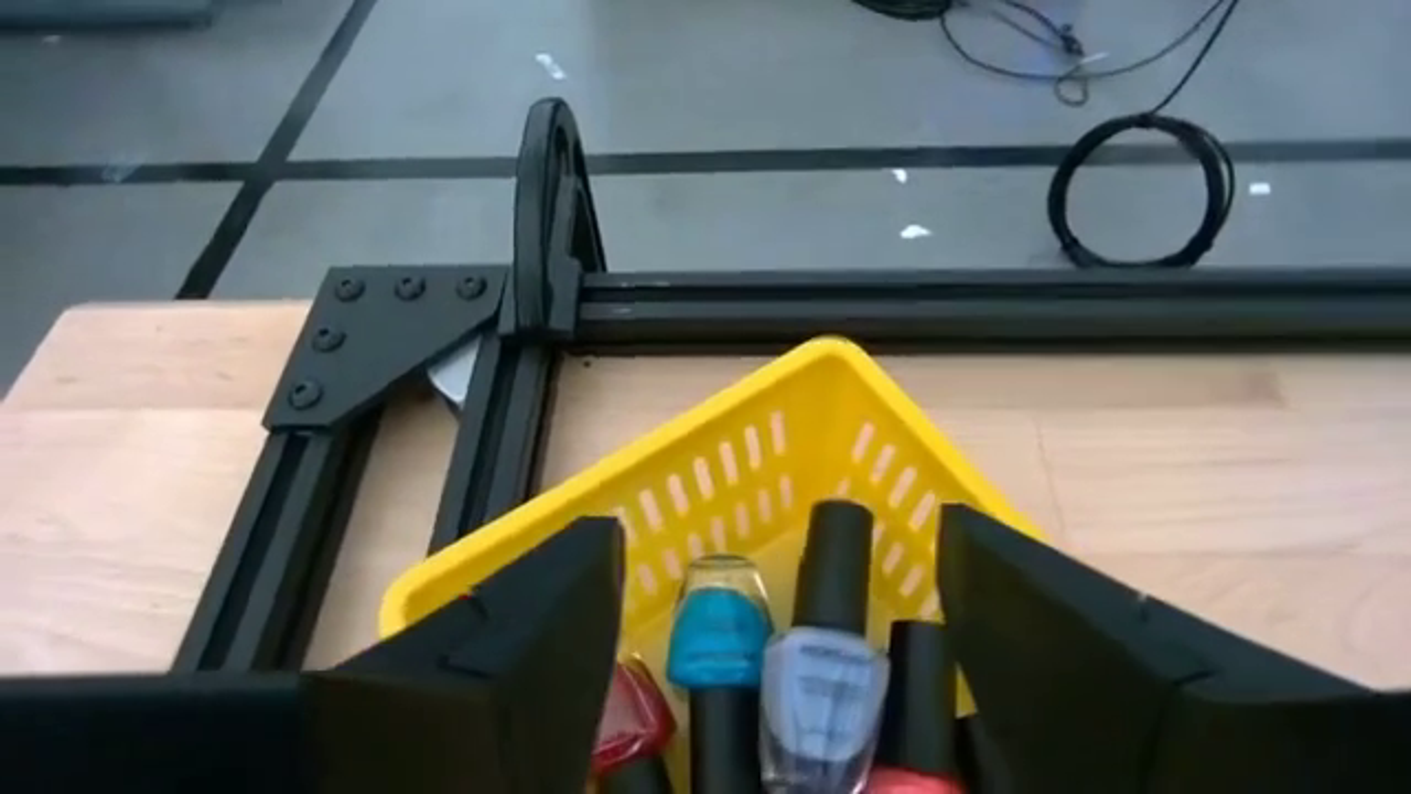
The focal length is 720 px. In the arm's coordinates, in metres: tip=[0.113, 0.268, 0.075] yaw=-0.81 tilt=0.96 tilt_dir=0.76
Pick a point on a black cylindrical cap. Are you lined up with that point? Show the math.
Black cylindrical cap: pixel (834, 565)
Going straight down, the gripper lands at: (759, 647)
Gap right in the picture ≈ 0.017 m
Gap up in the picture ≈ 0.014 m
Picture right, in the arm's axes = (cos(yaw), sin(yaw)) = (cos(-0.81), sin(-0.81)) = (0.689, -0.724)
Picture up, in the arm's axes = (-sin(yaw), cos(yaw)) = (0.724, 0.689)
Move = gap right × picture right + gap up × picture up = 0.017 × (0.689, -0.724) + 0.014 × (0.724, 0.689) = (0.022, -0.003) m
New position = tip + move = (0.113, 0.268) + (0.022, -0.003) = (0.135, 0.265) m
Distance to move = √(0.022² + (-0.003)²) = 0.022 m
Lined up (within 0.02 m)? 0.022 ≥ 0.02, so no
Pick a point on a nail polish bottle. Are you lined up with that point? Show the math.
Nail polish bottle: pixel (825, 671)
Going straight down, the gripper lands at: (759, 647)
Gap right in the picture ≈ 0.013 m
Gap up in the picture ≈ -0.008 m
Picture right, in the arm's axes = (cos(yaw), sin(yaw)) = (cos(-0.81), sin(-0.81)) = (0.689, -0.724)
Picture up, in the arm's axes = (-sin(yaw), cos(yaw)) = (0.724, 0.689)
Move = gap right × picture right + gap up × picture up = 0.013 × (0.689, -0.724) + (-0.008) × (0.724, 0.689) = (0.003, -0.015) m
New position = tip + move = (0.113, 0.268) + (0.003, -0.015) = (0.116, 0.253) m
Distance to move = √(0.003² + (-0.015)²) = 0.015 m
Lined up (within 0.02 m)? 0.015 < 0.02, so yes
